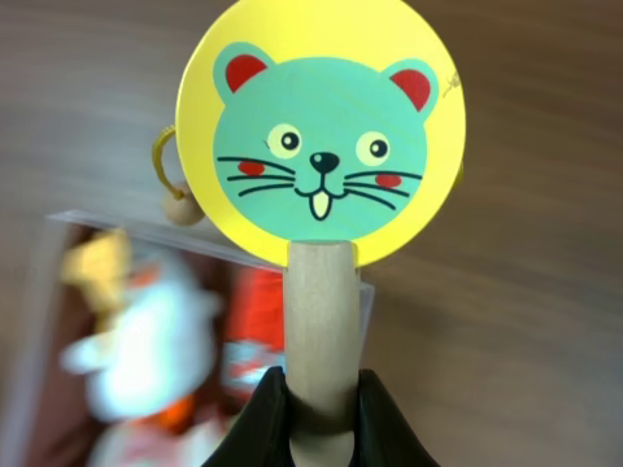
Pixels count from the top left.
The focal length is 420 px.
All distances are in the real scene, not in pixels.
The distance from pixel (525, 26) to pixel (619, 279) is 0.198 m.
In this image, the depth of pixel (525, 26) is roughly 0.307 m.
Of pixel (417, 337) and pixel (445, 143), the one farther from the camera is pixel (417, 337).
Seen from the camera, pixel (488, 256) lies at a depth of 0.303 m.
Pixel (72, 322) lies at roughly 0.277 m from the camera.
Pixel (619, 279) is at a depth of 0.288 m.
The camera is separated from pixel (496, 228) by 0.303 m.
